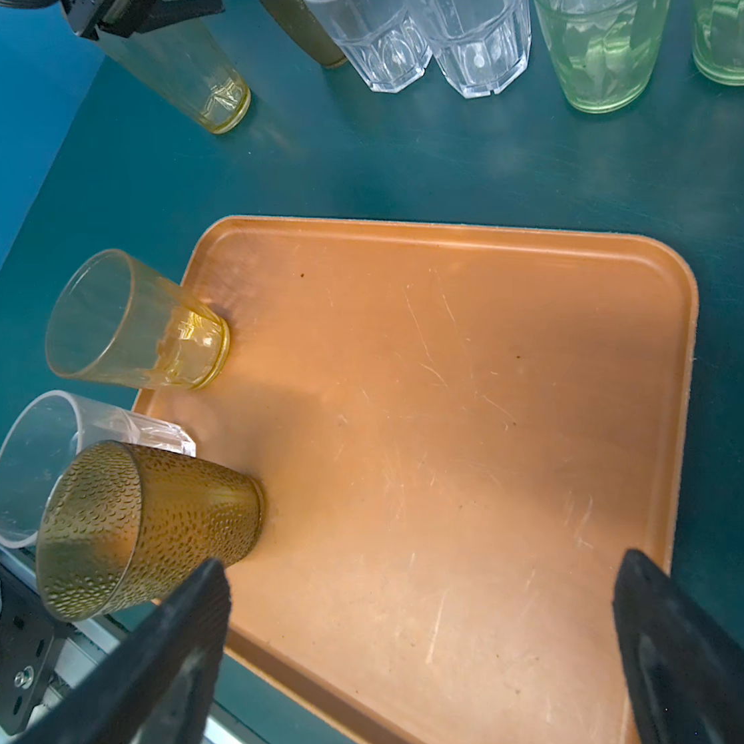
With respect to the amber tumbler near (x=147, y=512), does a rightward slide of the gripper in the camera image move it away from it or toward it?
away from it
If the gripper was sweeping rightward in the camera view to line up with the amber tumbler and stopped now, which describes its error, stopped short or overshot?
overshot
